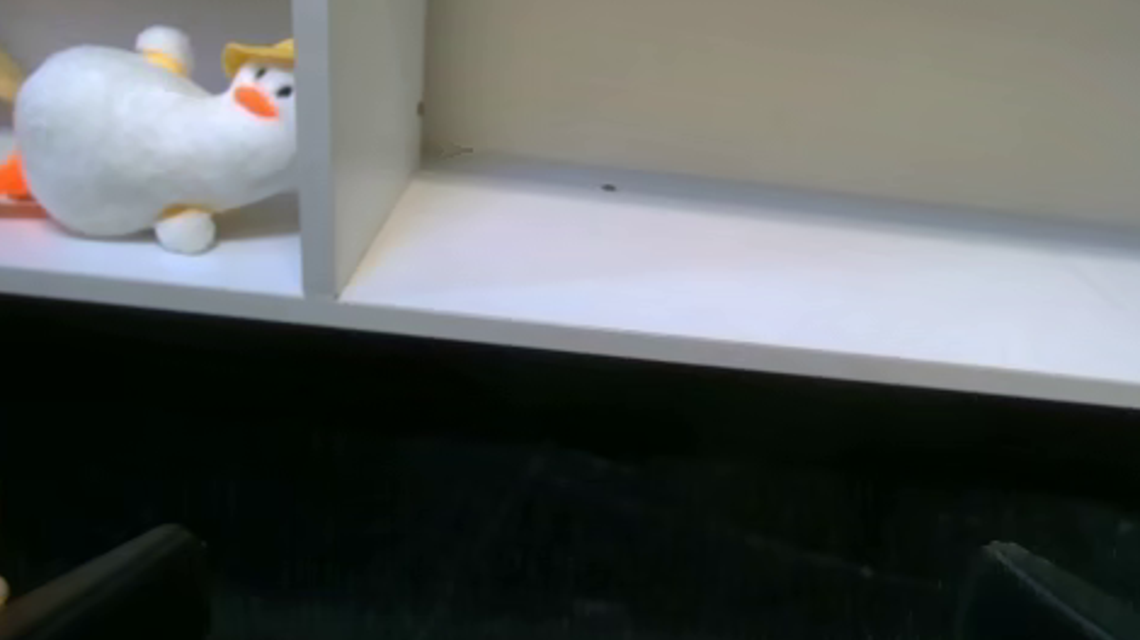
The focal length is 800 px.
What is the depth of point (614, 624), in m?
0.289
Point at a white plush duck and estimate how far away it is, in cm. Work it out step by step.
Position in the image: (154, 136)
Edge pixels: (80, 231), (101, 46)
Span in the image = √((101 - 80)² + (231 - 46)²) = 186 px
Actual span ≈ 7.4 cm
Depth = focal length × actual span / span in the image = 800 × 7.4 / 186 = 31.8 cm
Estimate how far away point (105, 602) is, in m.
0.077
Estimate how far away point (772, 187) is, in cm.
48.9
